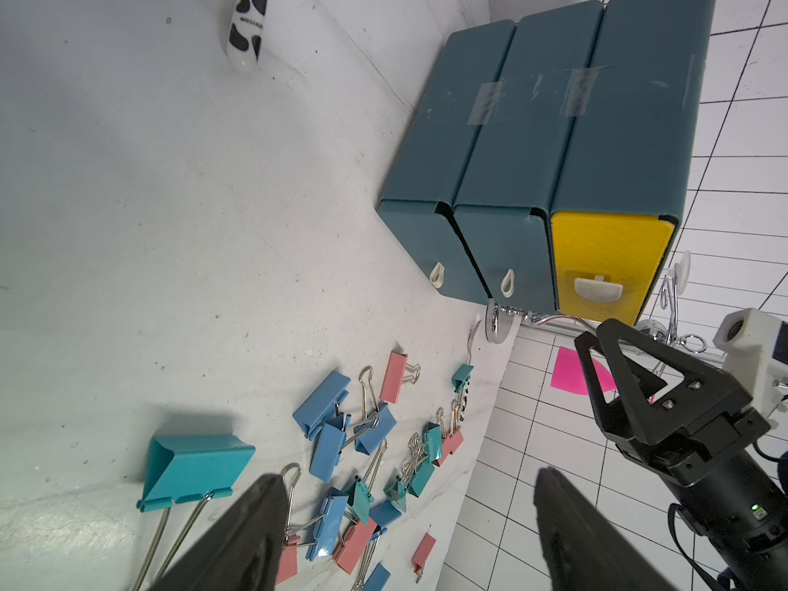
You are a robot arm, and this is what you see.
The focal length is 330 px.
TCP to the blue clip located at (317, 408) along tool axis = 14.4 cm
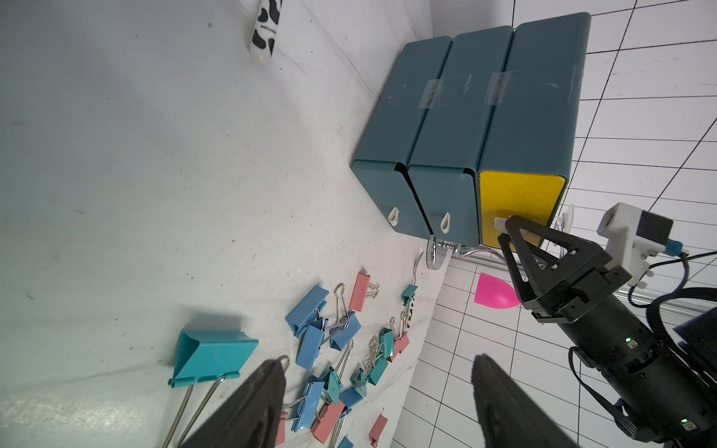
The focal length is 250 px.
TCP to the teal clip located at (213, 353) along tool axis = 6.2 cm
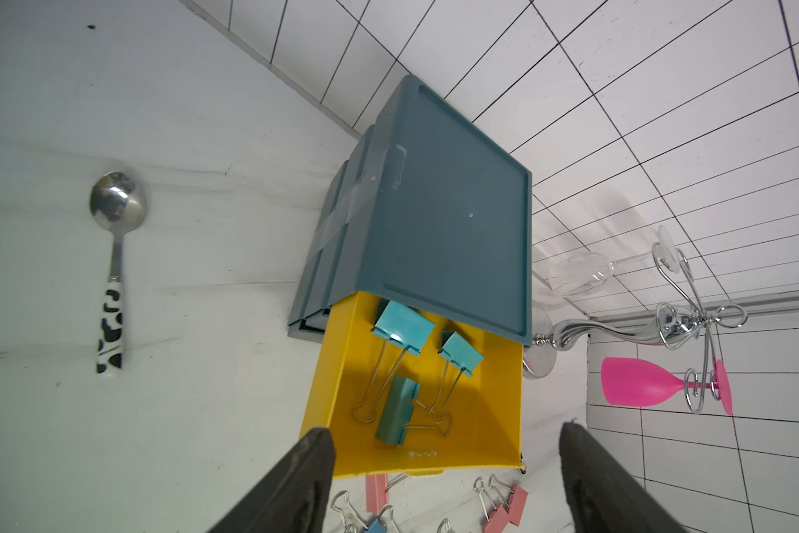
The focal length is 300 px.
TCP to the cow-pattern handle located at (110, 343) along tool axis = 14.6 cm
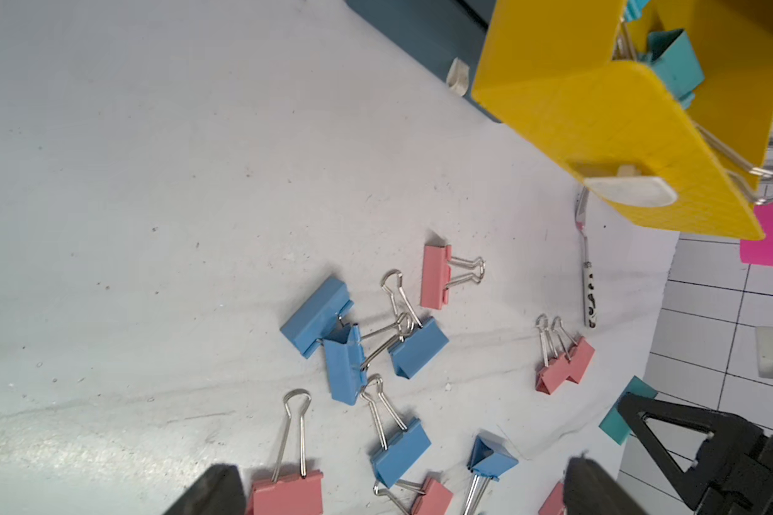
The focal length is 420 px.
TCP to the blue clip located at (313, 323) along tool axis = 17.5 cm
